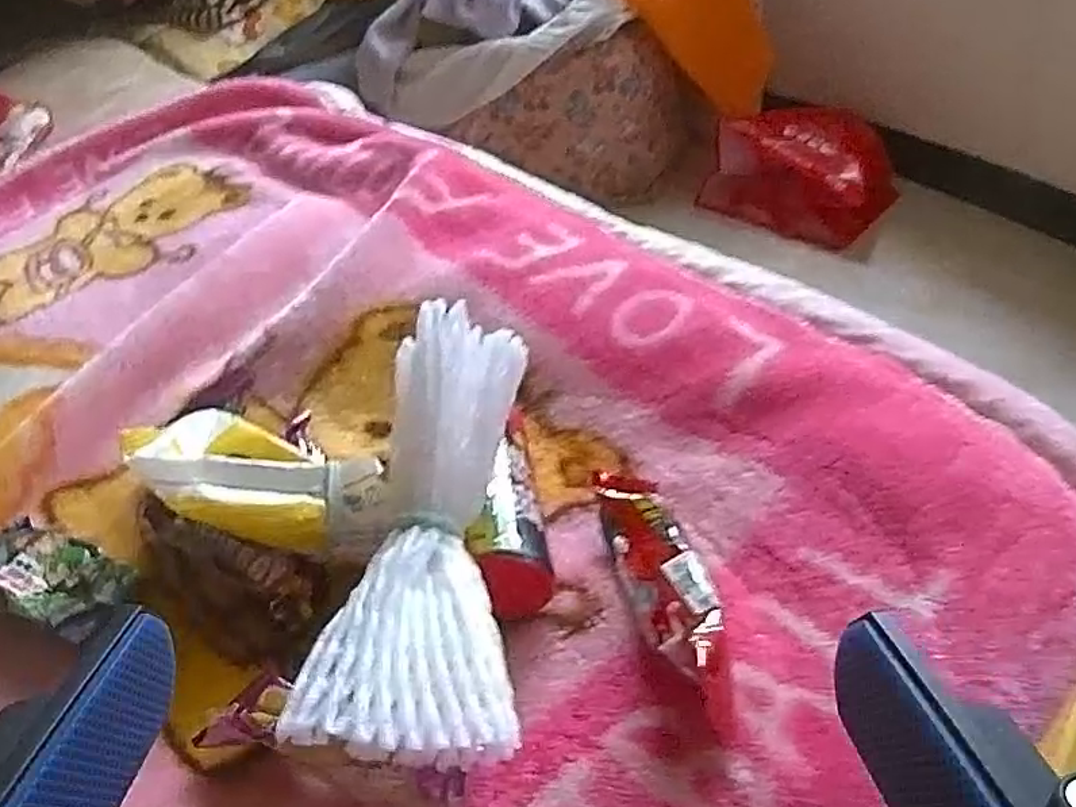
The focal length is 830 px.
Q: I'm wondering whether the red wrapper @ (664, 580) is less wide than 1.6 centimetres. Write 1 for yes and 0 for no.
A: 0
